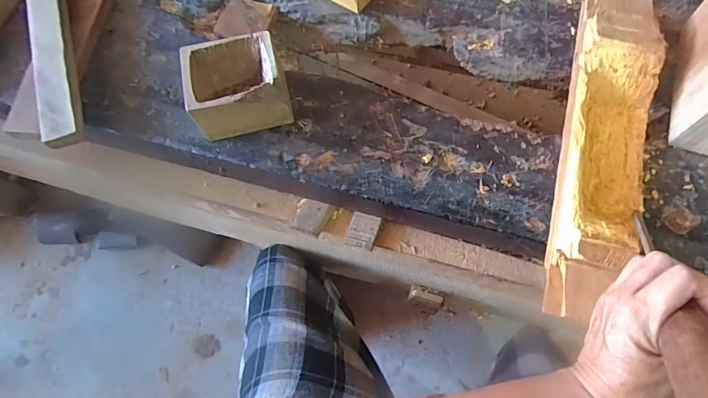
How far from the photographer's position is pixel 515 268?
0.471m

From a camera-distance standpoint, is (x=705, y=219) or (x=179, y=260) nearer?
(x=705, y=219)

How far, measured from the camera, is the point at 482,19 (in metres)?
0.534

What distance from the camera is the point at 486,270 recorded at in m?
0.473

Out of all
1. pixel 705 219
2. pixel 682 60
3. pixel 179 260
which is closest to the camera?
pixel 705 219

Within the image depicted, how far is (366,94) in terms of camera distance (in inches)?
19.91

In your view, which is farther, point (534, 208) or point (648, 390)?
point (534, 208)

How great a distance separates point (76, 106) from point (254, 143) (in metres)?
0.197

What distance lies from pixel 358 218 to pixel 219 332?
2.471 feet

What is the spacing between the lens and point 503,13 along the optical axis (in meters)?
0.533

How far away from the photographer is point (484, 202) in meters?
0.438

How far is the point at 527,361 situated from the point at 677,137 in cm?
35.0

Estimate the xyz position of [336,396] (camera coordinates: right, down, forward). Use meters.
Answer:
(-0.017, 0.210, 0.448)

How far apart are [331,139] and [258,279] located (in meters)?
0.242

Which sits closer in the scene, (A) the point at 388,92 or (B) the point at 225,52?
(B) the point at 225,52

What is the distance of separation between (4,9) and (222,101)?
0.373m

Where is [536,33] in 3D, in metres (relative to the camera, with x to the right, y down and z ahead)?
(0.235, -0.213, 0.518)

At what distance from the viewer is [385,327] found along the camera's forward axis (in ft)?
3.411

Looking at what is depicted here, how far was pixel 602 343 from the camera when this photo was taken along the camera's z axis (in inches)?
11.31

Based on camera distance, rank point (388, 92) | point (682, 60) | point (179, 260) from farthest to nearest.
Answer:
point (179, 260), point (388, 92), point (682, 60)

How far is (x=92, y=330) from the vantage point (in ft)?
3.626

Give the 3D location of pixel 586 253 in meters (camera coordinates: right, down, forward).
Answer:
(0.213, 0.049, 0.362)

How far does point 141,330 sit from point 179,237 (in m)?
0.242
